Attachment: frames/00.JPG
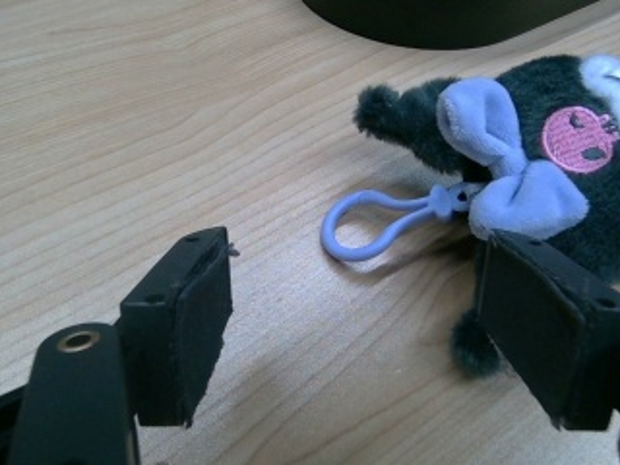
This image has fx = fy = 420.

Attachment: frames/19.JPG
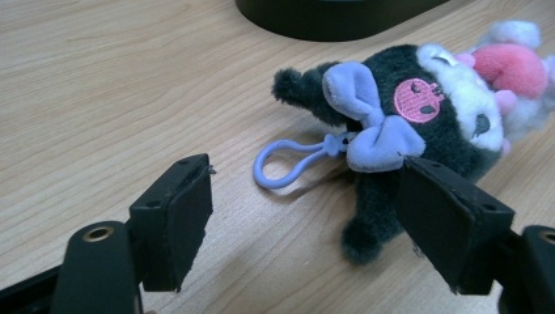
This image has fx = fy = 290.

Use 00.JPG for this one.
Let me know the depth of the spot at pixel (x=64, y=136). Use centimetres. around 17.2 centimetres
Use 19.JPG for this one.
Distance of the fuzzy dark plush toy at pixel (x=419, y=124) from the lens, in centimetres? around 11.2 centimetres
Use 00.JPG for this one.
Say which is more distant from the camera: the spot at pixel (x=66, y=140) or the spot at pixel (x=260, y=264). the spot at pixel (x=66, y=140)
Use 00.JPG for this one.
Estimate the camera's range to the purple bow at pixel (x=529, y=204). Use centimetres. around 10.8 centimetres
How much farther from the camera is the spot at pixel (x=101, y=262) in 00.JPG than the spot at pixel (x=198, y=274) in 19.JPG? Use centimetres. 2.3 centimetres
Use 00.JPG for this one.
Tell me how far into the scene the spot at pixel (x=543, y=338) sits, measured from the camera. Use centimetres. around 7.4 centimetres
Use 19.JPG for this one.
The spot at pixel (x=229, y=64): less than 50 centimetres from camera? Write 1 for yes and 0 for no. 1
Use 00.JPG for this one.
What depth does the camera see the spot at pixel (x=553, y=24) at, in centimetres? around 23.0 centimetres
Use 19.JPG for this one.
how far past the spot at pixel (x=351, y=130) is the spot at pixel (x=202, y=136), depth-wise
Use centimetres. around 2.3 centimetres
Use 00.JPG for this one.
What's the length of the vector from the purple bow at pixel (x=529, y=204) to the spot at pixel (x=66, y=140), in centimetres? around 17.1 centimetres
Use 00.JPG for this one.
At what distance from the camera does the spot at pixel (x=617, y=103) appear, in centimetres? around 11.3 centimetres
